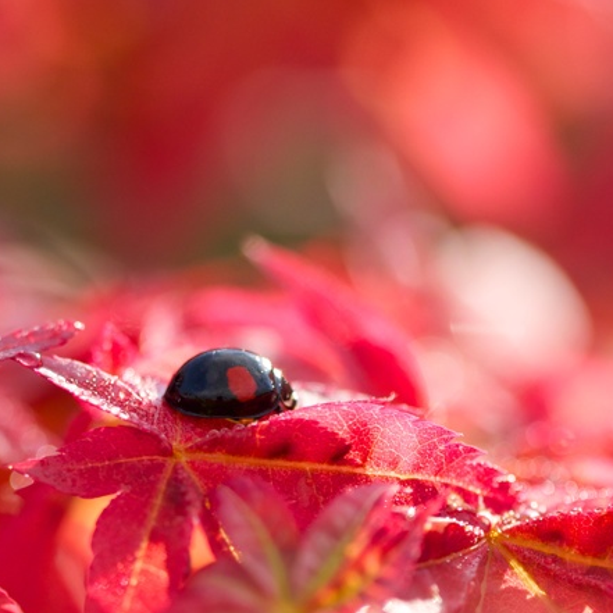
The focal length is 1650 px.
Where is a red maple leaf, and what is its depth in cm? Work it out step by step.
Location: (218, 455)
Edge pixels: (17, 467), (474, 451)
Span in the image = sqrt((474 - 17)**2 + (467 - 451)**2) = 457 px
True span ~ 1.5 cm
Distance from the camera = focal length * true span / span in the image = 1650 * 1.5 / 457 = 5.4 cm
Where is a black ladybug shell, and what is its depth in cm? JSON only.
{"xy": [230, 387], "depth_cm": 5.6}
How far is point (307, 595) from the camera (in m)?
0.051
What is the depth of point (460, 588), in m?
0.054
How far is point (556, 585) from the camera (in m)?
0.055
